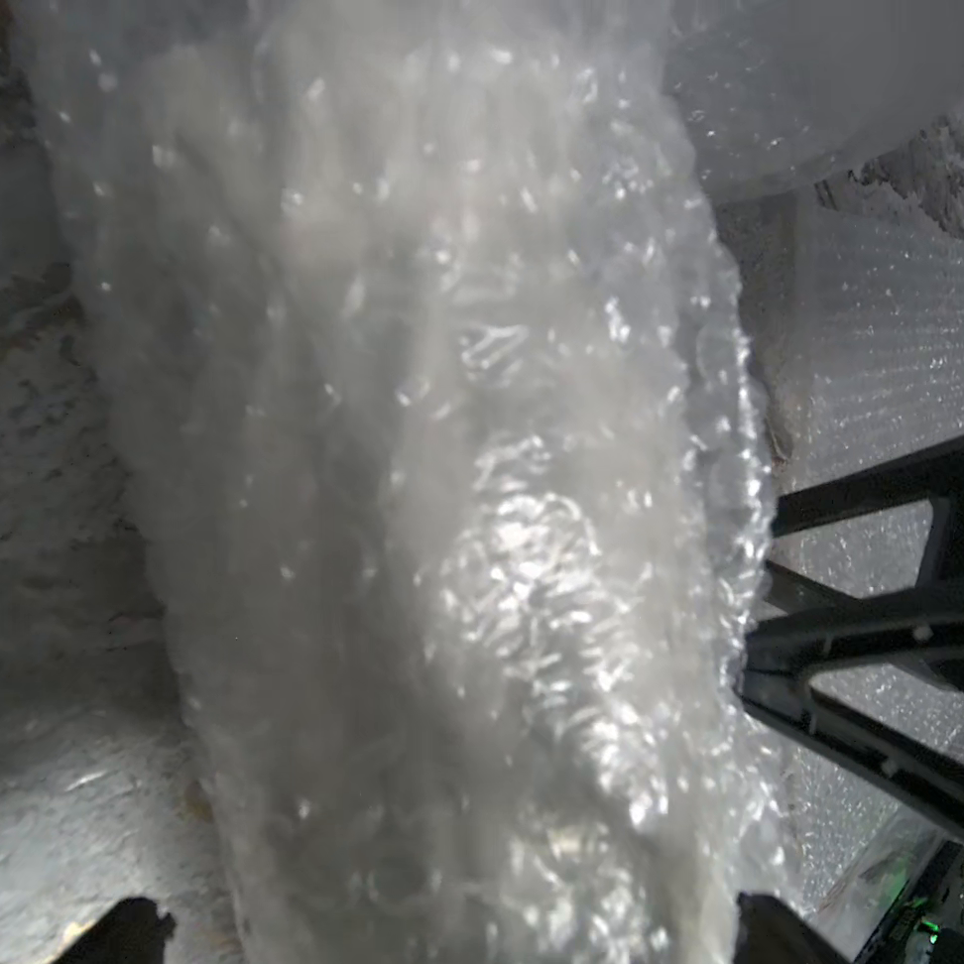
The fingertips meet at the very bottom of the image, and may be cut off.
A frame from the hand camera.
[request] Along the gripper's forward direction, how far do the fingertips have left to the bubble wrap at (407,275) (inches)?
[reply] 0.7 inches more.
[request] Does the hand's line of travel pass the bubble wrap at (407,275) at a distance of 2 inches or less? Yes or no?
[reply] no
